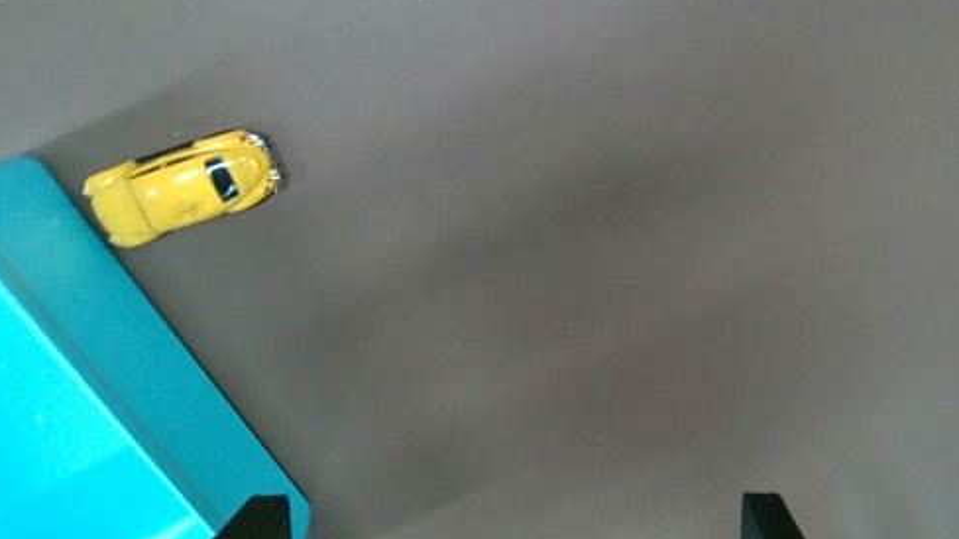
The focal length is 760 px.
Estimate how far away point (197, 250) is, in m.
0.478
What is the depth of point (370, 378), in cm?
51.6
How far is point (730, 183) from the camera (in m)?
0.493
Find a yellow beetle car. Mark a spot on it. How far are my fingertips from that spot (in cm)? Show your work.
Where the fingertips would meet: at (518, 507), depth ≈ 16.4 cm
Yellow beetle car: at (217, 176), depth ≈ 43.6 cm
Forward = object depth − fingertip depth = 43.6 − 16.4 = 27.2 cm
Right of the fingertips ≈ -19.0 cm
Down from the fingertips ≈ -8.7 cm
Total distance = √(forward² + right² + down²) = √(27.2² + (-19.0)² + (-8.7)²) = 34.3 cm
